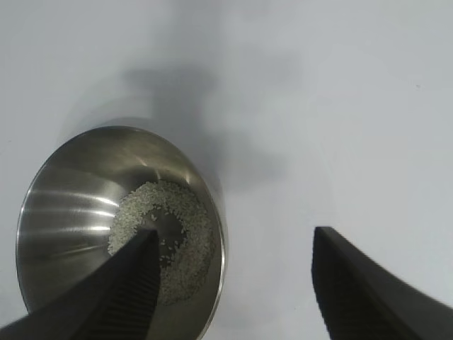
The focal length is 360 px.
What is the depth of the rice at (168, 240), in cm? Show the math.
Physical span ≈ 8.5 cm
Edges: (126, 196), (204, 278)
Span in the image = √((204 - 126)² + (278 - 196)²) = 113 px
Depth = focal length · physical span / span in the image = 360 · 8.5 / 113 = 27.1 cm
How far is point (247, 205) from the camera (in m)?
0.251
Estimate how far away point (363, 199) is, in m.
0.232
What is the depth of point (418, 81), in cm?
23.2
